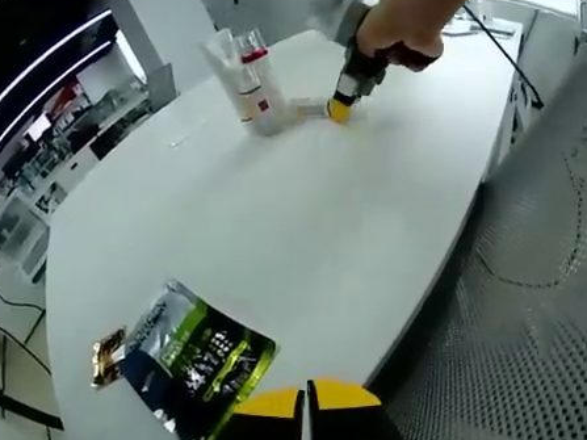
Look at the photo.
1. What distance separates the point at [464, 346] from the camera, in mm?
146
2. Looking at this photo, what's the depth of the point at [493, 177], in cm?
22.4
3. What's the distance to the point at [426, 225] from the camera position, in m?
0.220
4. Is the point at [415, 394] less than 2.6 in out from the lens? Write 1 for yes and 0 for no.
0
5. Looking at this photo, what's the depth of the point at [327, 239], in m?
0.244
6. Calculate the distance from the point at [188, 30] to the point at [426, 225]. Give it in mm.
3211
